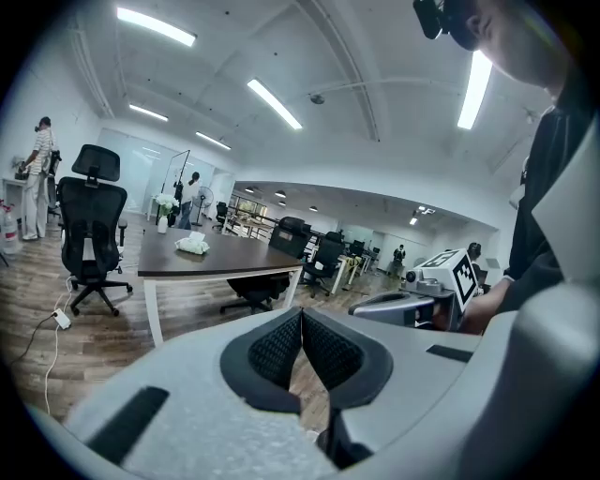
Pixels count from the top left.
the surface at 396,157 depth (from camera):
2.4m
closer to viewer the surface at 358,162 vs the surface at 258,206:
The surface at 358,162
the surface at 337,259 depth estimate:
2.5m
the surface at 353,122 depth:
2.4m
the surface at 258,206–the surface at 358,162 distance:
3.8m
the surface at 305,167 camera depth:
3.6m
